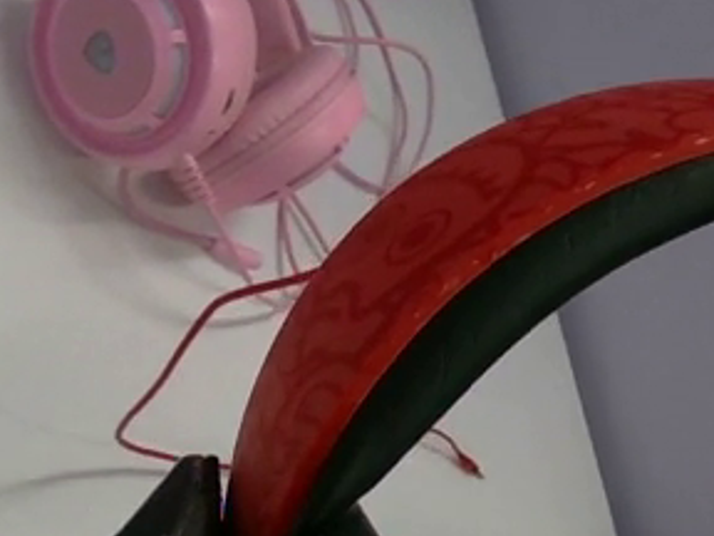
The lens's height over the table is 34 cm.
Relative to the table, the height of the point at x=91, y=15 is 5 cm.
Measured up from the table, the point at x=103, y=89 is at 5 cm.
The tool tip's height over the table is 24 cm.
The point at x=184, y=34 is 9 cm above the table.
